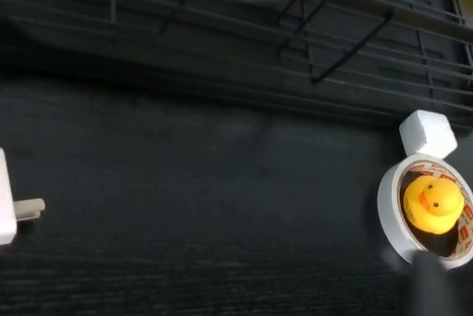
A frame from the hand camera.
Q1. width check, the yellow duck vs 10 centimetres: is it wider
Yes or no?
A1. no

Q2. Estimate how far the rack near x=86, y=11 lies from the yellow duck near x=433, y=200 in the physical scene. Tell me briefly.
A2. Straight line: 29.3 centimetres.

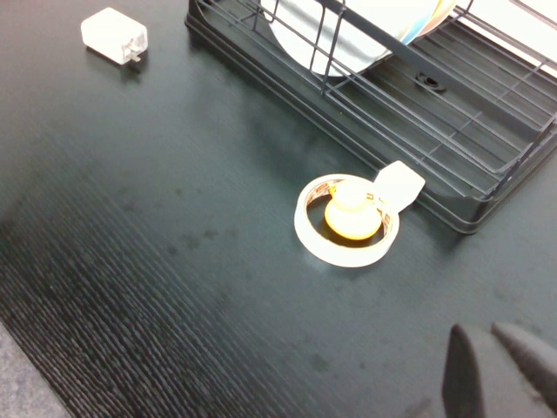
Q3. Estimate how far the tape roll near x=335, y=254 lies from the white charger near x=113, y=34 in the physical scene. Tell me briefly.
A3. Straight line: 33.6 centimetres.

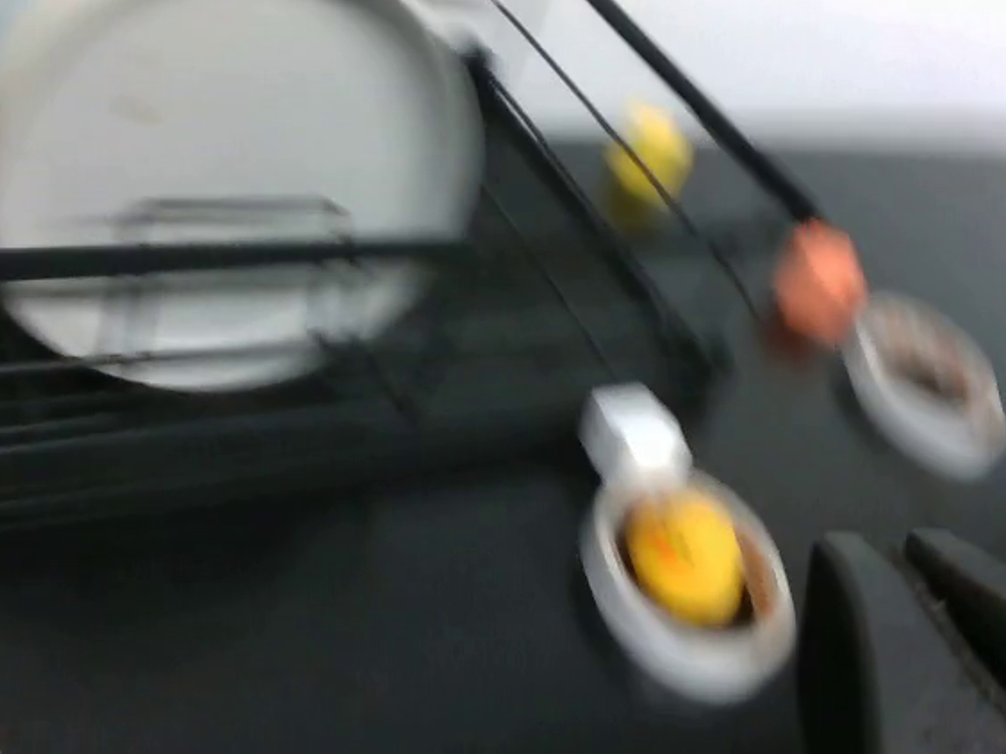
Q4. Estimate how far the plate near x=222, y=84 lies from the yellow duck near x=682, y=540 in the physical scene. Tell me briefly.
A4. Straight line: 28.5 centimetres.

